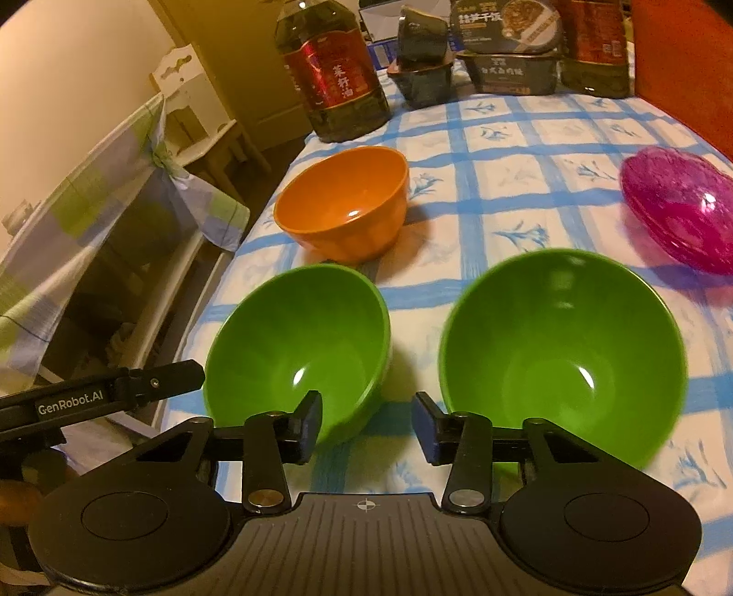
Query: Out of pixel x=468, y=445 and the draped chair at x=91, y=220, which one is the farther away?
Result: The draped chair at x=91, y=220
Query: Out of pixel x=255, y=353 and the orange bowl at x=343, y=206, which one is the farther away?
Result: The orange bowl at x=343, y=206
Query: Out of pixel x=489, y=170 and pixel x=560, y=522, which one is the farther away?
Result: Pixel x=489, y=170
